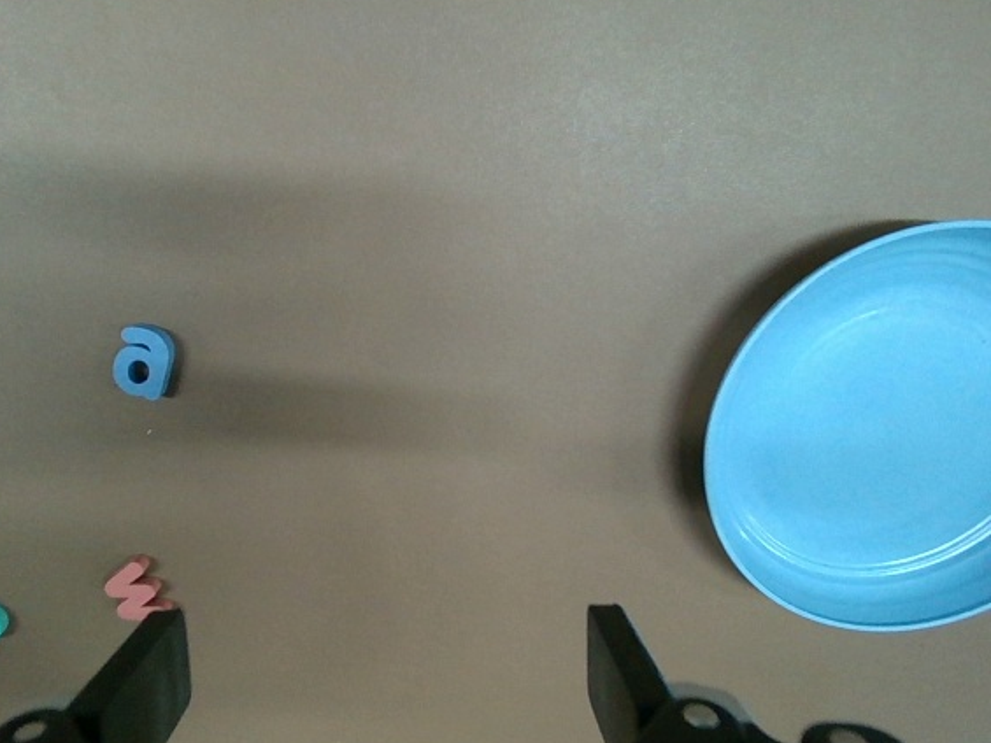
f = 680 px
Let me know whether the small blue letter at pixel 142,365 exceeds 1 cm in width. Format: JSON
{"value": true}
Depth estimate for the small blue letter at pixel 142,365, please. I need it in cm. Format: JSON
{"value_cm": 31.3}
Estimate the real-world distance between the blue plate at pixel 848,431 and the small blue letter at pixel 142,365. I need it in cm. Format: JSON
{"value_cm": 33.5}
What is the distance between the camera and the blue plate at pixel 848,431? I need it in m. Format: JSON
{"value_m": 0.324}
